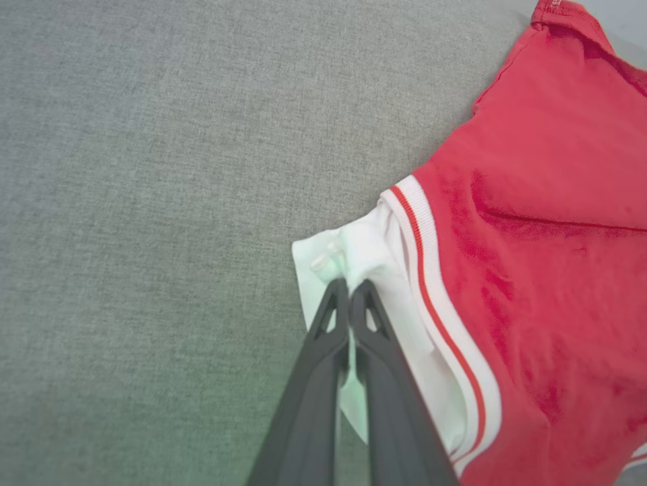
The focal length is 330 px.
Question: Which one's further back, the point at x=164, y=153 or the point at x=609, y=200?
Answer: point at x=609, y=200

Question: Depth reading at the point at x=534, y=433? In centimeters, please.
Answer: 13.4

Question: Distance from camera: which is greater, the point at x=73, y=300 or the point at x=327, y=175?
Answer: point at x=327, y=175

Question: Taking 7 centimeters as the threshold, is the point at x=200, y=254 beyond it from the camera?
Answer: yep

